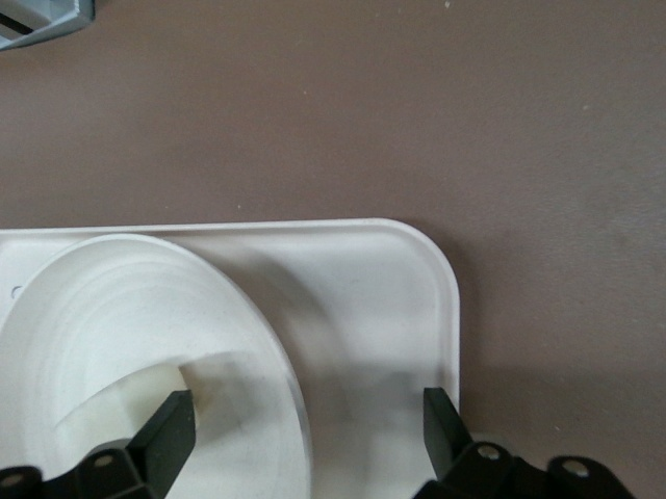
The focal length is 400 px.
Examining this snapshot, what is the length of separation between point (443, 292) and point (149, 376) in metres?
0.14

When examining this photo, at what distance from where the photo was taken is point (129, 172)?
0.23 meters

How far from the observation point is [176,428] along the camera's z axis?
0.13 meters

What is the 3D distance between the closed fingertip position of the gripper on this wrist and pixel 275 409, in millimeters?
31

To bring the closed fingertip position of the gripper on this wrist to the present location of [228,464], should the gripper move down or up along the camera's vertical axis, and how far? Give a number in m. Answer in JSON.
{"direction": "down", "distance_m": 0.043}

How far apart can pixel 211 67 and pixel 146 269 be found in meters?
0.11

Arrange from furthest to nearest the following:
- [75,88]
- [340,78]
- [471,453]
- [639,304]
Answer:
1. [75,88]
2. [340,78]
3. [639,304]
4. [471,453]

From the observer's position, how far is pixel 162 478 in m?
0.12

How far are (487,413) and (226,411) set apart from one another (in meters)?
0.12

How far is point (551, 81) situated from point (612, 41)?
24mm

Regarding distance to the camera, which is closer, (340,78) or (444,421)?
(444,421)

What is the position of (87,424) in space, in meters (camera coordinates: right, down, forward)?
(-0.113, 0.079, 0.181)

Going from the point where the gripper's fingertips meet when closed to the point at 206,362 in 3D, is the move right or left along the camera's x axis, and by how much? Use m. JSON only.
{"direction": "left", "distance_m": 0.053}

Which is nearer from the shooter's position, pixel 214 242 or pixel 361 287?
pixel 361 287

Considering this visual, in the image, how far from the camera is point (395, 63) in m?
0.18

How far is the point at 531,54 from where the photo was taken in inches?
6.29

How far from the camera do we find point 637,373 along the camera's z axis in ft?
0.48

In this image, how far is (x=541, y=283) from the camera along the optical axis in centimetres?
15.7

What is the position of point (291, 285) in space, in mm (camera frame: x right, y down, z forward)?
(-20, 16, 187)

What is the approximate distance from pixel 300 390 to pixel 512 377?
89mm

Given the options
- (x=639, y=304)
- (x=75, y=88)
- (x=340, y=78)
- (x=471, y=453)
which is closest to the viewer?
(x=471, y=453)

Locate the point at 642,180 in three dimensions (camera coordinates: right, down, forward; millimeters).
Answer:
(113, -26, 147)

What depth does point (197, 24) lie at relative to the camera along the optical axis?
0.700 feet

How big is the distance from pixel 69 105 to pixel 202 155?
0.11 m

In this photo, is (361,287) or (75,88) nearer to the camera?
(361,287)

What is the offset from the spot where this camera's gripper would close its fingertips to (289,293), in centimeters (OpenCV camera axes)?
(-1.0, -4.0, 2.3)

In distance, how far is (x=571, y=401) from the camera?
15.3cm
